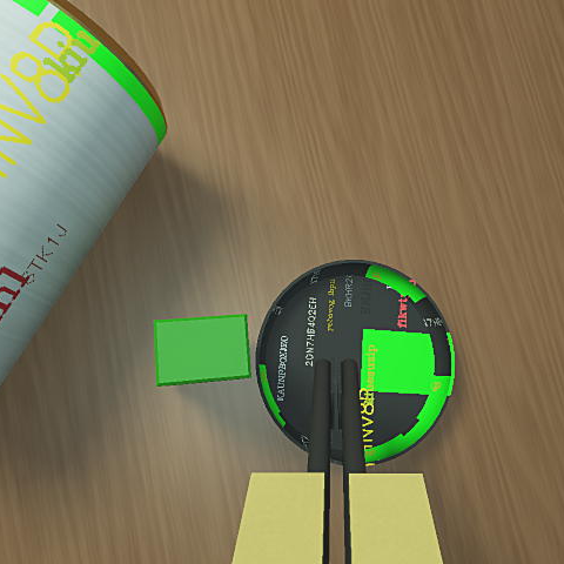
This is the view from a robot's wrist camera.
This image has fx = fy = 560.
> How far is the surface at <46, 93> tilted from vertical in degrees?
63
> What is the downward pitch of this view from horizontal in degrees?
78
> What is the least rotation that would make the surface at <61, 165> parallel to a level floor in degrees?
47
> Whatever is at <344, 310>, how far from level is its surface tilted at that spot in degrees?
0
